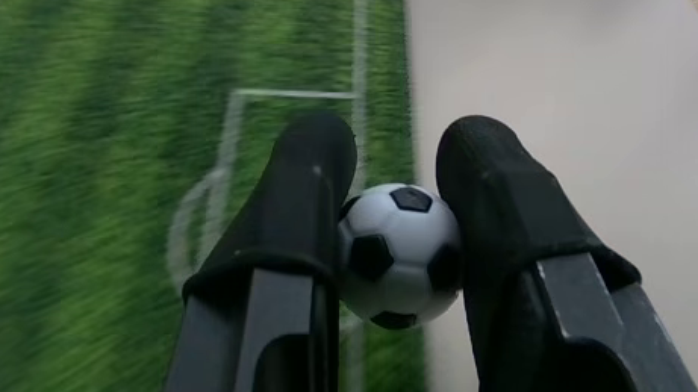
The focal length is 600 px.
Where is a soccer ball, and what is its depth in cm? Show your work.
Pixel: (400, 279)
Edge pixels: (400, 183), (400, 327)
Apparent size = 327 - 183 = 144 px
Real size ≈ 2.1 cm
Depth = focal length × real size / apparent size = 600 × 2.1 / 144 = 8.8 cm
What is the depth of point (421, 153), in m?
0.139
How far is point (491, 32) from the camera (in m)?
0.167
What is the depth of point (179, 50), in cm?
16.1
